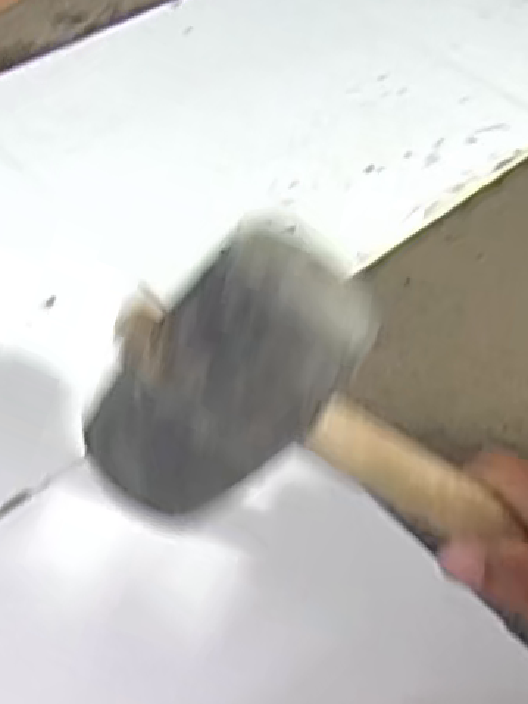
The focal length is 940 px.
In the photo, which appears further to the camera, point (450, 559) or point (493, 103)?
point (493, 103)

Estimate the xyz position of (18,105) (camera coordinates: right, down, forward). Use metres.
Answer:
(-0.220, -0.220, 0.819)

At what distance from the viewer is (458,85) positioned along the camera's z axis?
880 mm

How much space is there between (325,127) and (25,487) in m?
0.411

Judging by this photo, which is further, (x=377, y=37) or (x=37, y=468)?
(x=377, y=37)

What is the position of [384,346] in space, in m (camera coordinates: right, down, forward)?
(0.085, -0.005, 0.675)

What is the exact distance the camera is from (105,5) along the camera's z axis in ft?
3.560

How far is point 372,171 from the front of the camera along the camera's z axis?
804mm

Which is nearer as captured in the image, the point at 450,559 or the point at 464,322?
the point at 450,559

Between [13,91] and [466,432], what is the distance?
497mm

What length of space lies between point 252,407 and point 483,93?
644mm

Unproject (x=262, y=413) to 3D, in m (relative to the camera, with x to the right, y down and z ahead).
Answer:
(-0.001, 0.021, 0.329)

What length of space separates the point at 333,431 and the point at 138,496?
0.260ft

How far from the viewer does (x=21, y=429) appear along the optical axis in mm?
628

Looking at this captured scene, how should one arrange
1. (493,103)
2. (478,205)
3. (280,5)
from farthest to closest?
(280,5) > (493,103) > (478,205)

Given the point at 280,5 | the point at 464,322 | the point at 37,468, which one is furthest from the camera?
the point at 280,5

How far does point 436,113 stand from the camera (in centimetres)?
85.3

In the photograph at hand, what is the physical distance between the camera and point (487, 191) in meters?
0.792

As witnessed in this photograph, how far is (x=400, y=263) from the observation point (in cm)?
73.6

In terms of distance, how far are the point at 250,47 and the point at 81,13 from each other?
263mm

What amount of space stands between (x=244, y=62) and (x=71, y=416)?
17.57 inches

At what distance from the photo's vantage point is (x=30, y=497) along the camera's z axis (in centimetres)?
60.0

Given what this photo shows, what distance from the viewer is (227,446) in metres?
0.336
